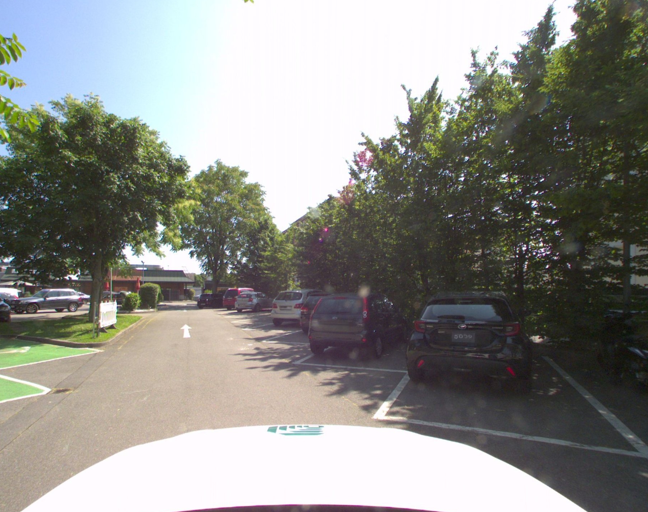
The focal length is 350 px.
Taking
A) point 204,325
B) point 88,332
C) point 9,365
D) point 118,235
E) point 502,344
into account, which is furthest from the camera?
point 204,325

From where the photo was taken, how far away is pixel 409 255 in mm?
11081

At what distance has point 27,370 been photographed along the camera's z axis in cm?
662

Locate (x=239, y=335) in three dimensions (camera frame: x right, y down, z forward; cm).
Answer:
(-300, 276, 1179)

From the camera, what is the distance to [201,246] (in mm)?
37583

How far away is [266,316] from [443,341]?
16371 millimetres

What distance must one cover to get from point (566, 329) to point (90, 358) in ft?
35.9

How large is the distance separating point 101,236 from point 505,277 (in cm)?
1461

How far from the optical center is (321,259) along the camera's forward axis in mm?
18636

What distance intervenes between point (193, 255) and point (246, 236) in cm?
734

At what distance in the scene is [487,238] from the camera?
8850mm

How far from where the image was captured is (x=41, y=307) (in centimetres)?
2219

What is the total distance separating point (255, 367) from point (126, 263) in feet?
50.2

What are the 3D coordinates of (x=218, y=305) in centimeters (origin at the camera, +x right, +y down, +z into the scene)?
(-996, 462, 3162)

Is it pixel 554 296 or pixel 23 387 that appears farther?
pixel 554 296

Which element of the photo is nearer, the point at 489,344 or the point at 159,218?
the point at 489,344

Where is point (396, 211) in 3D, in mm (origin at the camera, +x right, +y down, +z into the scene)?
(2183, -1328, 11274)

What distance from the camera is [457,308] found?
640cm

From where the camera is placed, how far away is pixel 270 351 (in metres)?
8.72

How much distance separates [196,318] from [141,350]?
34.9 ft

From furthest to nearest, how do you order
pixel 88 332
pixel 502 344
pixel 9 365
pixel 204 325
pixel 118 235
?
pixel 204 325 > pixel 118 235 > pixel 88 332 > pixel 9 365 > pixel 502 344

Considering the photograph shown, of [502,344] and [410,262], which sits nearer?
[502,344]

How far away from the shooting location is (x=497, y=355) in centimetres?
506
